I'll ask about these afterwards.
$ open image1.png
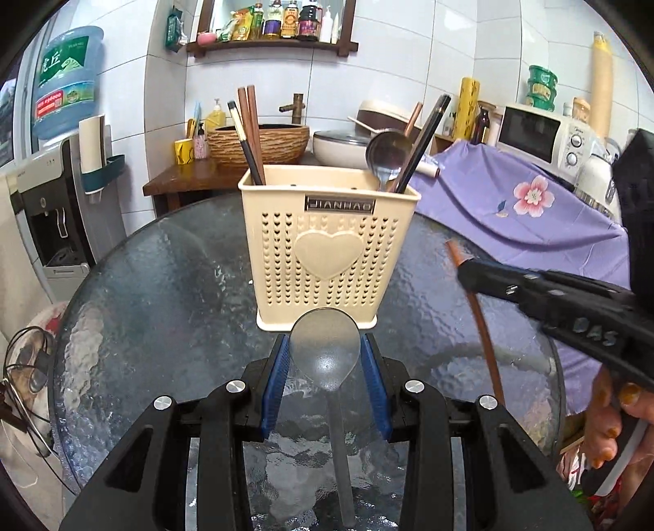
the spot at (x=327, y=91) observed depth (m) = 0.943
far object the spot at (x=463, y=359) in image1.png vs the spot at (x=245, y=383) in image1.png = spot at (x=463, y=359) in image1.png
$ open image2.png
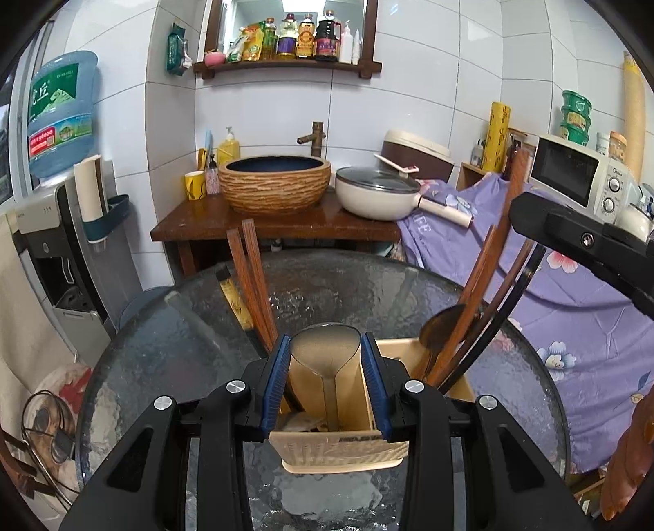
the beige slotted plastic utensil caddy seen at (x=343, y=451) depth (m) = 0.149
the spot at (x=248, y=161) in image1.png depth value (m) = 0.197
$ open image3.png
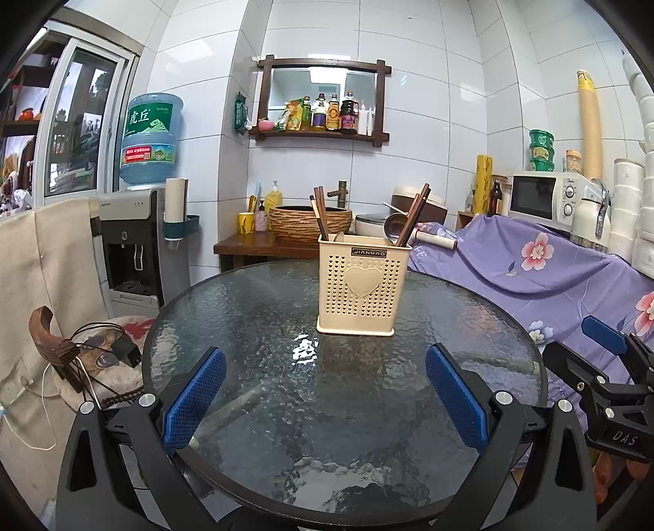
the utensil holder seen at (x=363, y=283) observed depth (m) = 0.383
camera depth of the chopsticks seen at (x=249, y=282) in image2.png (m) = 0.140
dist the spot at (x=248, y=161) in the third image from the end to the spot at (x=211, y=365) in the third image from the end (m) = 0.194
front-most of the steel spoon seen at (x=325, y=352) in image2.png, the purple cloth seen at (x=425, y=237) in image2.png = steel spoon
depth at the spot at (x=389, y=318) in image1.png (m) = 0.294
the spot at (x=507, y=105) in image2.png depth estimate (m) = 0.711
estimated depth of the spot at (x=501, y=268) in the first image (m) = 0.115
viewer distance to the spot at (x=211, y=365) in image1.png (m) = 0.215
